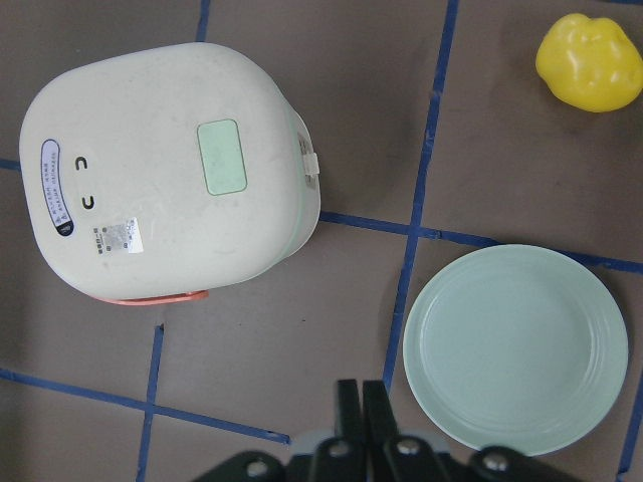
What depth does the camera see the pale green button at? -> About 28.9 centimetres.
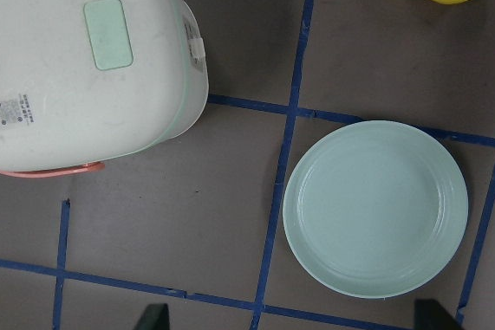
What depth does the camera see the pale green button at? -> About 26.6 centimetres.
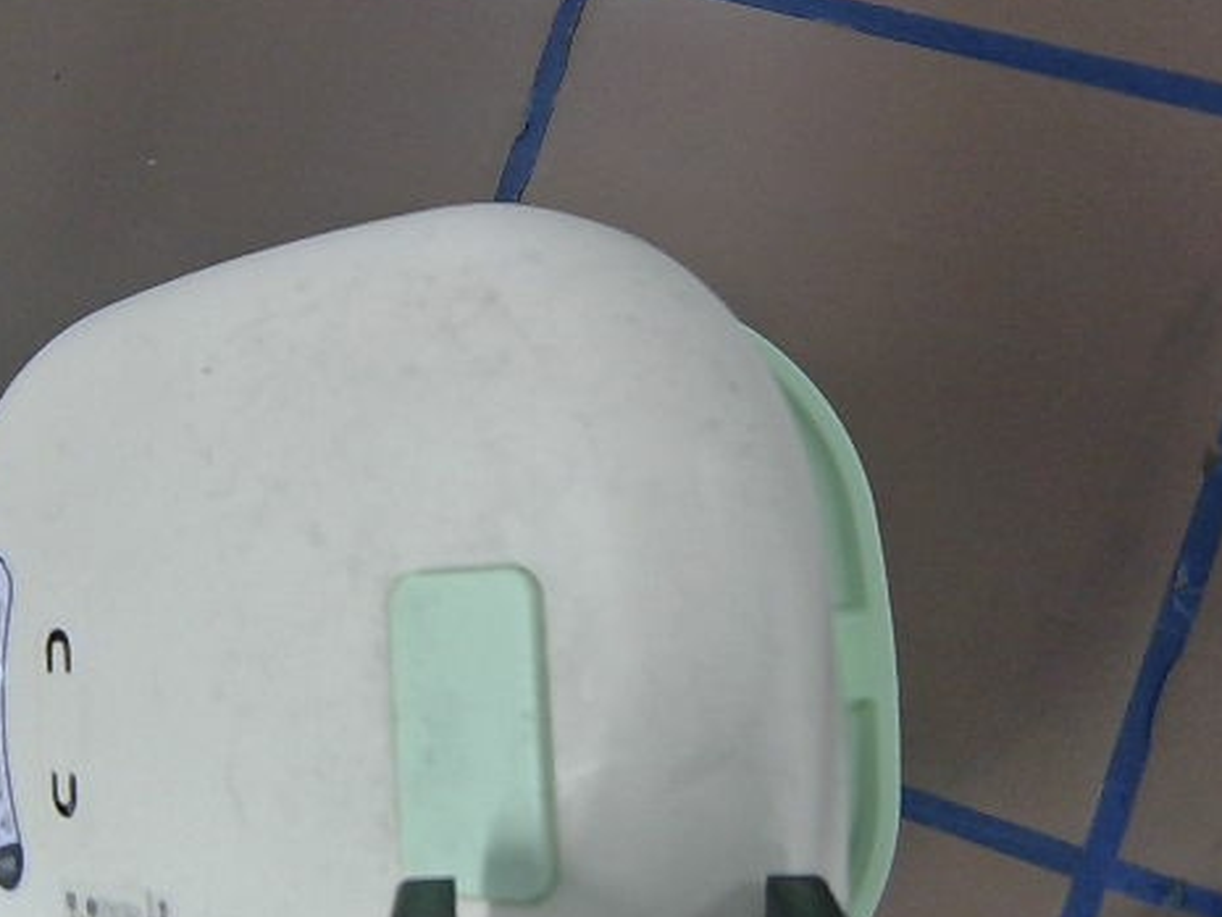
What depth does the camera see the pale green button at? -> About 17.9 centimetres.
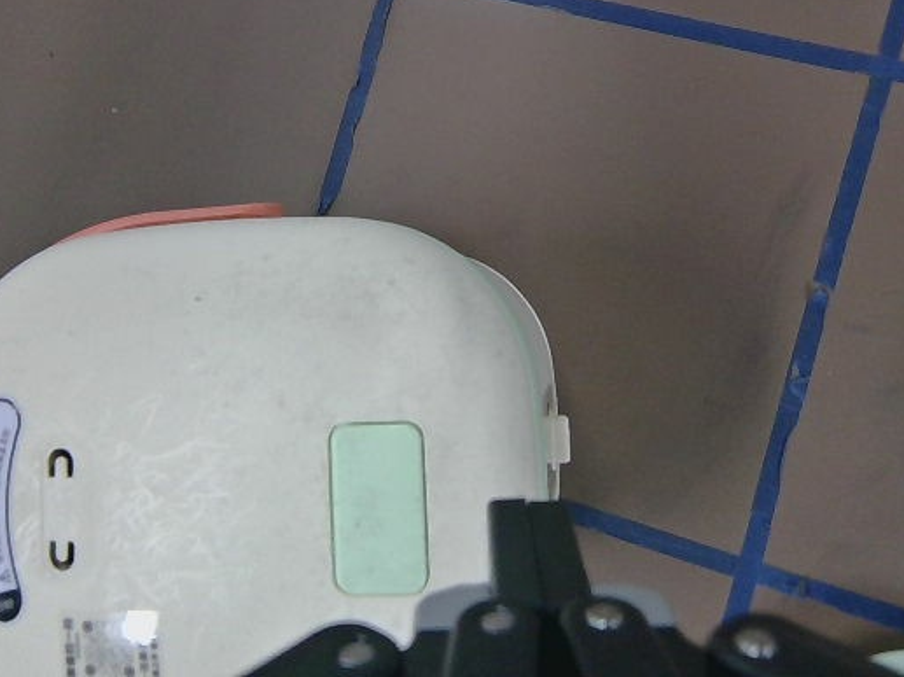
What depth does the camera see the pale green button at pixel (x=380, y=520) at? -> About 21.3 centimetres.
